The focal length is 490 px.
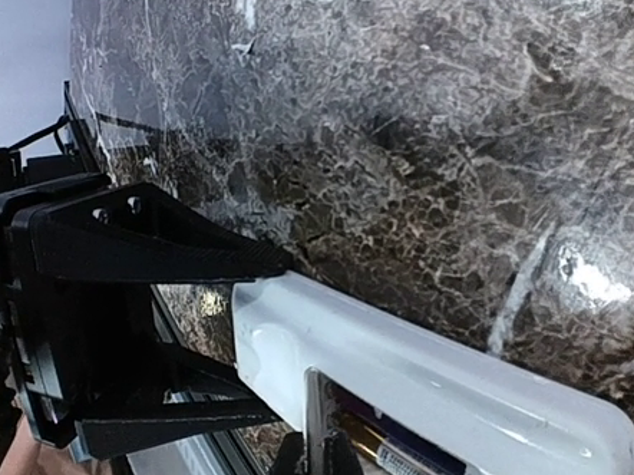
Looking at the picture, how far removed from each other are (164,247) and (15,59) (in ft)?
1.886

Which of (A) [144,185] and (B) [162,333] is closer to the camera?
(A) [144,185]

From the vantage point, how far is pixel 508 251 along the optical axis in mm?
92

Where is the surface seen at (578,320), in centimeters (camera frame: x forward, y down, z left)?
(8.1, 1.6, -4.8)

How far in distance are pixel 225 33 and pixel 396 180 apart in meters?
0.103

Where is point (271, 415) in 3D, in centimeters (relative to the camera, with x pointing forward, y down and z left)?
(16.3, 6.2, 1.5)

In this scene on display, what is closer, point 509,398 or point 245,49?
point 509,398

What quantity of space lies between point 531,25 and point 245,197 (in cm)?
12.5

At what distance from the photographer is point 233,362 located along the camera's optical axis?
0.225 m

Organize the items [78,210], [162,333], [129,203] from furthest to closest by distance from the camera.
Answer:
[162,333] > [129,203] > [78,210]

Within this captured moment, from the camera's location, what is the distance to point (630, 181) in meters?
0.069

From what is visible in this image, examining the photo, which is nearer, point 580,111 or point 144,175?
point 580,111

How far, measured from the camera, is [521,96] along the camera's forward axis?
83mm

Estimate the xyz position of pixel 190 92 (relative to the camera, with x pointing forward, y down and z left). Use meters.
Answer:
(0.212, -0.065, 0.058)

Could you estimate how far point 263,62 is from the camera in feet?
0.506

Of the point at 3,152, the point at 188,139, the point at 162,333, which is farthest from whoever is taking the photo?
the point at 3,152

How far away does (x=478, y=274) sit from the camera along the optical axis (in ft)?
0.326

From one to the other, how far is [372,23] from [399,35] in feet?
0.033

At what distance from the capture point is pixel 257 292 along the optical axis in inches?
5.83

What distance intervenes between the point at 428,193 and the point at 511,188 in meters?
0.022

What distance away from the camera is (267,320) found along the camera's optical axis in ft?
0.464

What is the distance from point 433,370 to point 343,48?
8.2 cm

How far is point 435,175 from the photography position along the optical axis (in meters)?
0.104
